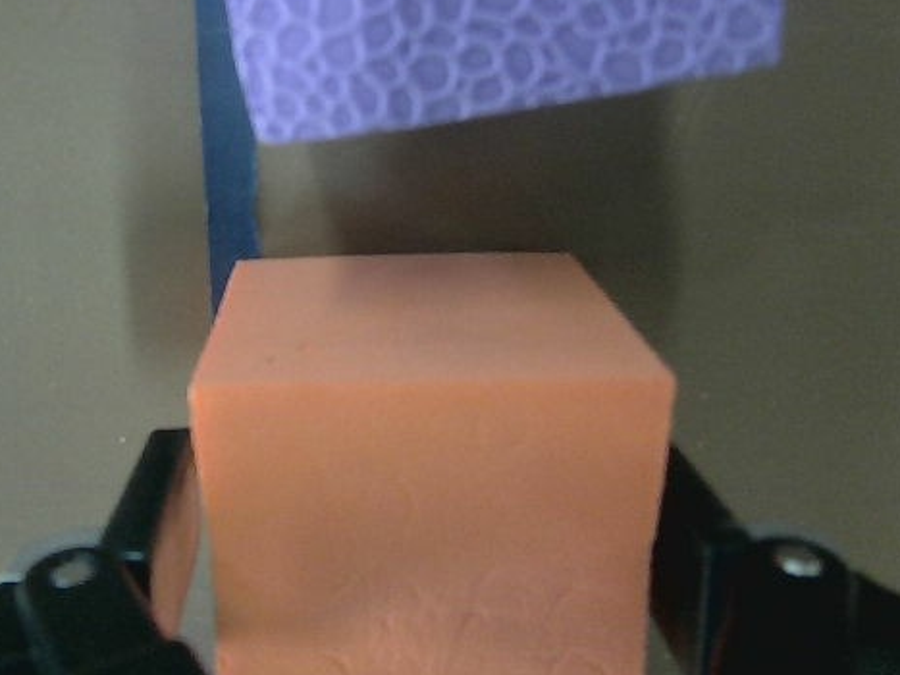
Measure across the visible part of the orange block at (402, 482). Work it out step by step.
Actual size ≈ 5.9 cm
Edge pixels: (203, 482), (661, 482)
Size in pixels = 661 - 203 = 458 px
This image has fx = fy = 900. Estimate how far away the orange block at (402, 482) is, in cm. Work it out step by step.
Distance from the camera = focal length · actual size / size in pixels = 900 · 5.9 / 458 = 11.6 cm
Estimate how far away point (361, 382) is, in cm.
11.3
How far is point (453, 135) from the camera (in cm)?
16.3
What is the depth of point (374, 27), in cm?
9.7
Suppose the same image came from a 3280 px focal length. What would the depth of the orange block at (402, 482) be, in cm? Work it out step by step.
Distance from the camera = focal length · actual size / size in pixels = 3280 · 5.9 / 458 = 42.3 cm
